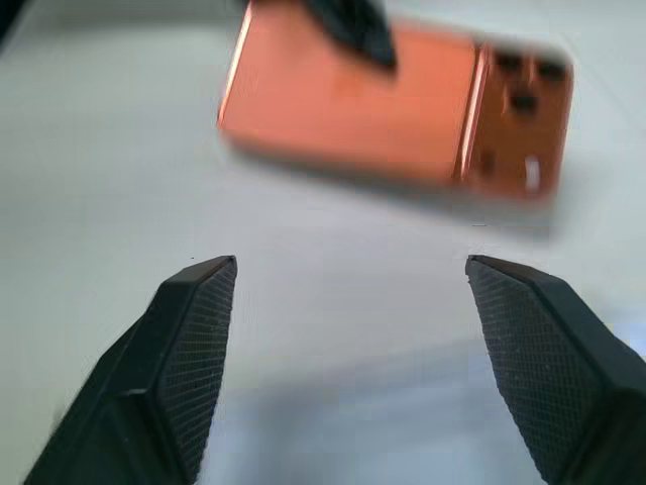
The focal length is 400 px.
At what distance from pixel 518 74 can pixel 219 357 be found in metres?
0.186

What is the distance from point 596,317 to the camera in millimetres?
66

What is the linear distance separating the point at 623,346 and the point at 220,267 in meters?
0.076

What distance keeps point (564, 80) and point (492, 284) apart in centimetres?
15.1

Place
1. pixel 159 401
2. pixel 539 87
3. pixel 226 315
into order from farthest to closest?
pixel 539 87, pixel 226 315, pixel 159 401

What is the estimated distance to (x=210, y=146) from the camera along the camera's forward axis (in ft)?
0.657

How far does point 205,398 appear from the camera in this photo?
0.074 meters

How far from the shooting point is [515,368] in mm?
76

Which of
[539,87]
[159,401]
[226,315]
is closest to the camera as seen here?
[159,401]

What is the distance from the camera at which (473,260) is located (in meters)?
0.099

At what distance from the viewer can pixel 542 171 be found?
0.181 m

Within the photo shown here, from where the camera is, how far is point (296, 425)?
12.6cm

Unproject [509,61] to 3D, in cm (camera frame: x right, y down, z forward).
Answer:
(9.1, -8.6, 18.7)

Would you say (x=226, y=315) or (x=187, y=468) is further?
(x=226, y=315)

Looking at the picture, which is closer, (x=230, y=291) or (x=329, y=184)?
(x=230, y=291)

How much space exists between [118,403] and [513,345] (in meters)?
0.070

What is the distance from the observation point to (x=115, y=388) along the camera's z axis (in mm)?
57

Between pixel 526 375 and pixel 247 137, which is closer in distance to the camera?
pixel 526 375

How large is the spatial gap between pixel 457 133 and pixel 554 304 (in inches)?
5.22

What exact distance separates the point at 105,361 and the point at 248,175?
0.460 ft

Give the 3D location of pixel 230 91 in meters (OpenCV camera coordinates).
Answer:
(-0.043, -0.075, 0.196)

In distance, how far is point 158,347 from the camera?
2.44 inches

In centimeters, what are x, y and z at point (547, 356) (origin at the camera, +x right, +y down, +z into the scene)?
(3.9, 1.9, 6.7)
